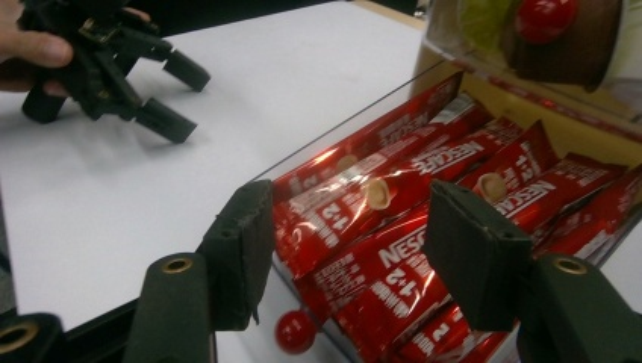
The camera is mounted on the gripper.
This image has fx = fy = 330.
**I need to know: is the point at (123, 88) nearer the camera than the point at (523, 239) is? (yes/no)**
no

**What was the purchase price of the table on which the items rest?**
The photo cannot show that.

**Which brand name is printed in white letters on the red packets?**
NESCAFE

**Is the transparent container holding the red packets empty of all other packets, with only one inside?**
No, it holds several.

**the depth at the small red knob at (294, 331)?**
13 centimeters

